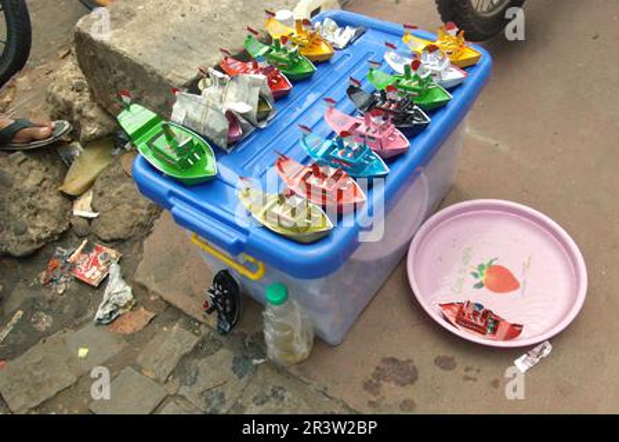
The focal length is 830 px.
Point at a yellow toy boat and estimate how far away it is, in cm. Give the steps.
Position in the image: (445, 44)
Edges: (404, 33), (480, 55)
Span in the image = √((480 − 404)² + (55 − 33)²) = 79 px
Physical span ≈ 12.2 cm
Distance = focal length × physical span ÷ span in the image = 830 × 12.2 ÷ 79 = 128.2 cm
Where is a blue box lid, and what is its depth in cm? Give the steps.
Position in the image: (285, 138)
Edges: (196, 232), (478, 47)
Span in the image = √((478 − 196)² + (232 − 47)²) = 337 px
Physical span ≈ 47.6 cm
Distance = focal length × physical span ÷ span in the image = 830 × 47.6 ÷ 337 = 117.2 cm
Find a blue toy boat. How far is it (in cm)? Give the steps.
Position in the image: (344, 155)
Edges: (301, 138), (388, 171)
Span in the image = √((388 − 301)² + (171 − 138)²) = 93 px
Physical span ≈ 12.9 cm
Distance = focal length × physical span ÷ span in the image = 830 × 12.9 ÷ 93 = 115.1 cm
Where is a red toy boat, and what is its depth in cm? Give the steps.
Position in the image: (321, 184)
Edges: (275, 166), (364, 202)
Span in the image = √((364 − 275)² + (202 − 166)²) = 96 px
Physical span ≈ 12.8 cm
Distance = focal length × physical span ÷ span in the image = 830 × 12.8 ÷ 96 = 110.7 cm
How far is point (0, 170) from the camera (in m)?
1.545
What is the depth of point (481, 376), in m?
1.257
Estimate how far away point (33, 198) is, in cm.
153.2
